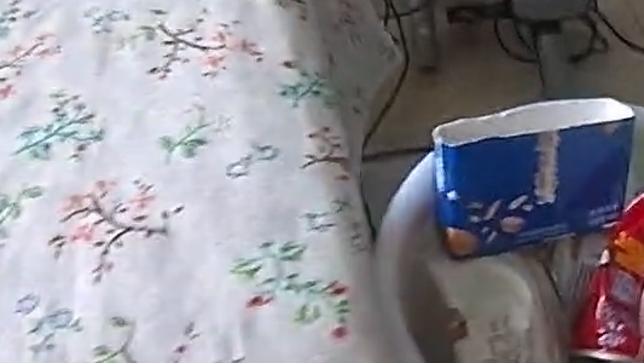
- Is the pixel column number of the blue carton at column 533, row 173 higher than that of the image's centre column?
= yes
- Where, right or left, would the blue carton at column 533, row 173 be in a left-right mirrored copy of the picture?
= left
